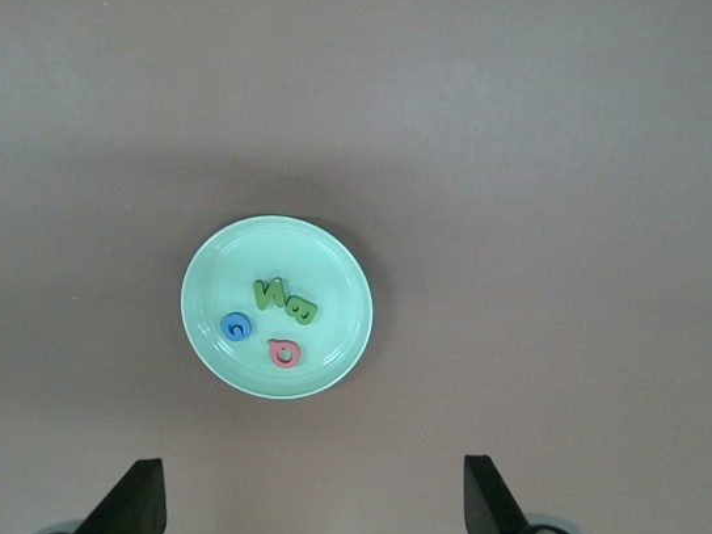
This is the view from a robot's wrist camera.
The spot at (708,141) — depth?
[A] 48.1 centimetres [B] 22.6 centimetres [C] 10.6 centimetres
A
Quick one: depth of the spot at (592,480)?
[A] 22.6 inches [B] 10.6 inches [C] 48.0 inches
A
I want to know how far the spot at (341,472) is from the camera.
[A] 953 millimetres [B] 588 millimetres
B
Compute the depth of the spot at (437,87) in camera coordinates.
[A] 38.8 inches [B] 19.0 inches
B
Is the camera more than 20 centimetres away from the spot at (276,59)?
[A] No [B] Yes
B
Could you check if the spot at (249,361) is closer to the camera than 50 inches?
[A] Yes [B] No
A
